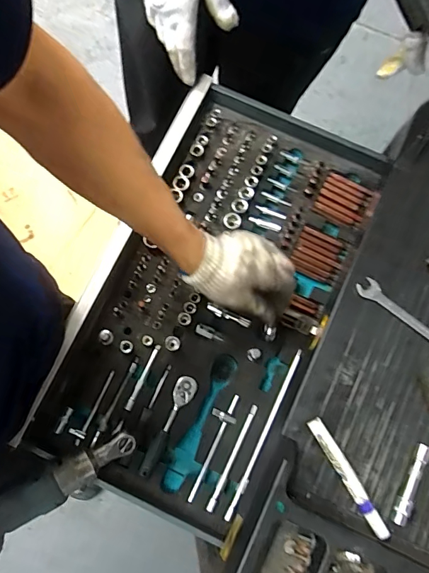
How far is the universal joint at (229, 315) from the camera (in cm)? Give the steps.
Endpoints: (206, 307), (251, 325)
Physical size ≈ 7.0 cm
Size in pixels = √((251 − 206)² + (325 − 307)²) = 48 px
Focal length ≈ 430 px
Distance from the camera = focal length × physical size ÷ size in pixels = 430 × 7.0 ÷ 48 = 62.7 cm
